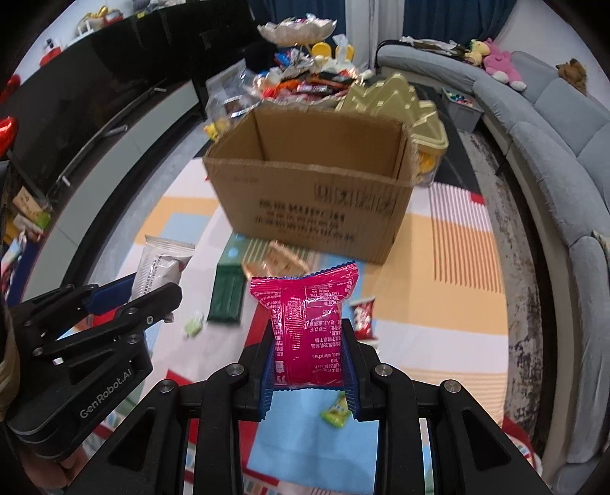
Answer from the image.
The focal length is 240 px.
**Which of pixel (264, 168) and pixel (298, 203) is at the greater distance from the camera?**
That's pixel (298, 203).

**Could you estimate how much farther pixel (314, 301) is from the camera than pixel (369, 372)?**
Something like 3.2 cm.

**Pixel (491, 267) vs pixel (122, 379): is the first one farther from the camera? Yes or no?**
Yes

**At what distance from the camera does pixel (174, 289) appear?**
Somewhere near 13.4 cm.

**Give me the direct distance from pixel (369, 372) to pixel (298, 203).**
Approximately 21.2 cm.

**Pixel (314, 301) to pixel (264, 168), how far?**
Estimated: 16.6 cm.

